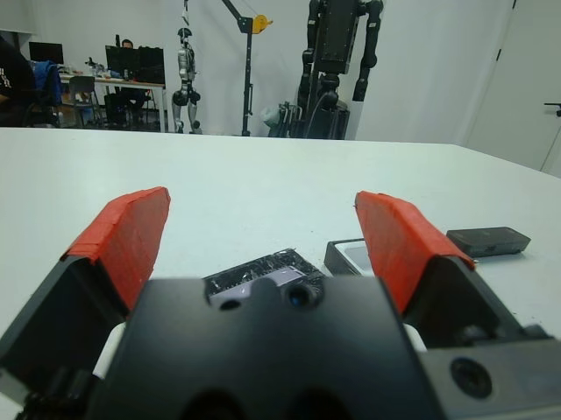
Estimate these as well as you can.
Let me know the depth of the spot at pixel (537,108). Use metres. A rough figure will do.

1.8 m.

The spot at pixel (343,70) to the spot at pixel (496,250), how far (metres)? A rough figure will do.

1.2 m.

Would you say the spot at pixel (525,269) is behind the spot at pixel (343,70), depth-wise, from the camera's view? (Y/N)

N.

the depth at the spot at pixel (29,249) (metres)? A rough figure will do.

0.2 m.

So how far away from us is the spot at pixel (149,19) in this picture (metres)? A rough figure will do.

2.2 m.

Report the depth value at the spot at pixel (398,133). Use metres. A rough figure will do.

2.2 m.

